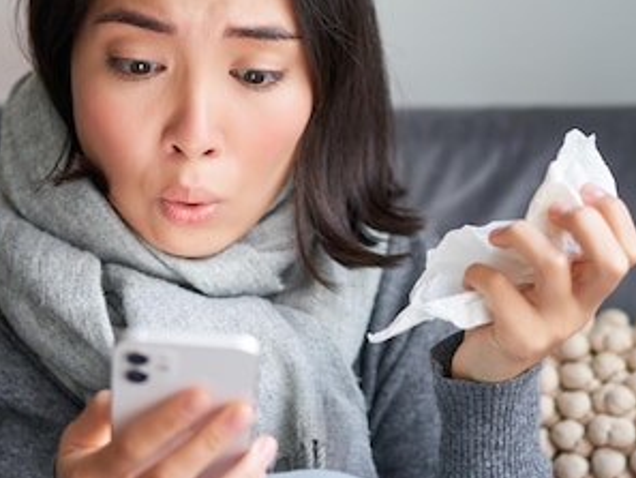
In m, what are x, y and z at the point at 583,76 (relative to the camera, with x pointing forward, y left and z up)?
(2.02, -0.33, 0.20)

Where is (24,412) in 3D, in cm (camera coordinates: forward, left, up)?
(135, 24, -14)

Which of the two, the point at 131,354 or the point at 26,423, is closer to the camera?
the point at 131,354

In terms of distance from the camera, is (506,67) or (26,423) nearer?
(26,423)

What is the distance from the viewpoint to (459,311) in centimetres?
114

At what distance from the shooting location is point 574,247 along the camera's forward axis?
114 centimetres

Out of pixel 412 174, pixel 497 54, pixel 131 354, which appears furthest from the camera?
pixel 497 54

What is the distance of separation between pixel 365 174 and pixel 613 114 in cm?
39

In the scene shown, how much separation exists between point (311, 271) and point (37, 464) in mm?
278

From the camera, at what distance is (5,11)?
203 centimetres

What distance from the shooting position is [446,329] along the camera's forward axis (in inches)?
59.1

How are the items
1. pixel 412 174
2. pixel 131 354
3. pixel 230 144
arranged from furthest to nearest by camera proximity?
pixel 412 174, pixel 230 144, pixel 131 354

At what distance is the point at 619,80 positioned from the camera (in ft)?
6.63

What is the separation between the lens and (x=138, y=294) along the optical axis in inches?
51.8

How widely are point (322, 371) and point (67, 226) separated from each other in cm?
24

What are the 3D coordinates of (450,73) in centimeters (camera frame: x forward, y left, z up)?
(203, -16, 20)

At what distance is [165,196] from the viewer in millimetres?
1292

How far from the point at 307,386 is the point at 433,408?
186 millimetres

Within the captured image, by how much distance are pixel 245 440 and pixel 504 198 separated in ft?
2.41

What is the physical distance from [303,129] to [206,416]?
0.43 meters

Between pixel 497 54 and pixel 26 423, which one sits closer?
pixel 26 423

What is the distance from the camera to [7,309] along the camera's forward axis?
1341mm

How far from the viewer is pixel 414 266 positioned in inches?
59.6
